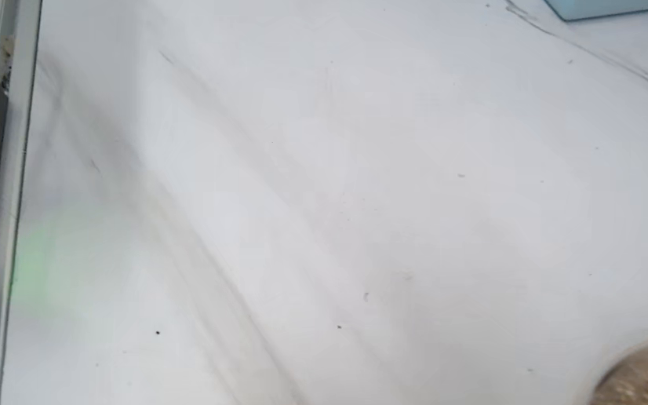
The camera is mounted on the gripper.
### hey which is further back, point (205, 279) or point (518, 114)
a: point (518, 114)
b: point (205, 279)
a

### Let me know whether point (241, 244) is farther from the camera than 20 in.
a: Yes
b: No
b

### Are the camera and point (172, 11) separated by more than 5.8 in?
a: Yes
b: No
a

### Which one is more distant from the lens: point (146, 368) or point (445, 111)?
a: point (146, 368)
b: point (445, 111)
b

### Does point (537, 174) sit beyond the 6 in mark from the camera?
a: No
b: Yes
b

